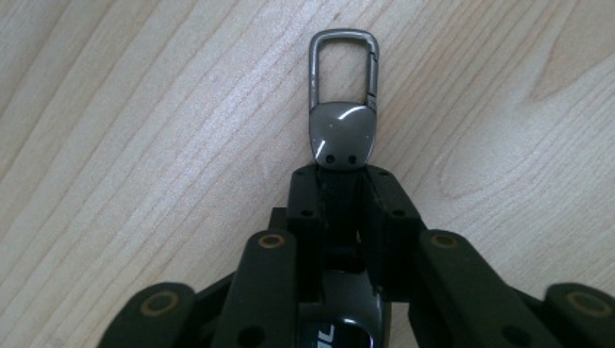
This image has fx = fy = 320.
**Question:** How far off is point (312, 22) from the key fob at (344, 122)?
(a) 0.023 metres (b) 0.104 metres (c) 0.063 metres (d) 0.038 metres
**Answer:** d

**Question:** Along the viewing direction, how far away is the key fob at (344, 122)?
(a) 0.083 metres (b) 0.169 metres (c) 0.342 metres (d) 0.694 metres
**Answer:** a

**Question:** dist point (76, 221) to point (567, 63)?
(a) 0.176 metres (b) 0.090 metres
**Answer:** a

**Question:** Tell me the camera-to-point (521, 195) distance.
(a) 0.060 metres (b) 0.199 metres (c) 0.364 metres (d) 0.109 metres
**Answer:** d

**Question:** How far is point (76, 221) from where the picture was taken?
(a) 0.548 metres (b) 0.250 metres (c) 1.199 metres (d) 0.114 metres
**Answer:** d

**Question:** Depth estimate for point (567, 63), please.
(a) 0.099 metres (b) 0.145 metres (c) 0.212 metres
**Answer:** a

